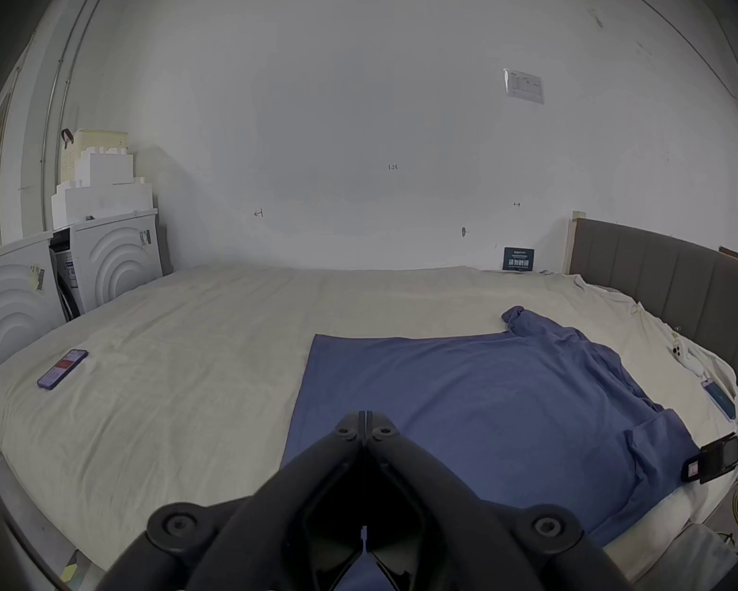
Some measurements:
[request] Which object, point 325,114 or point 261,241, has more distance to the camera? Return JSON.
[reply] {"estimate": "point 261,241"}
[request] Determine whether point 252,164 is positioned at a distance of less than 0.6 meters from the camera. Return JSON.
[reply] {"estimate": false}
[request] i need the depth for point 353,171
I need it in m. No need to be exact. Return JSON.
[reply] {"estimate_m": 1.12}
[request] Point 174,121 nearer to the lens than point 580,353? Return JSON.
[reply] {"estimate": false}
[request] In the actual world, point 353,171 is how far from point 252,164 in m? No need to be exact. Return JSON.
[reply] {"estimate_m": 0.49}
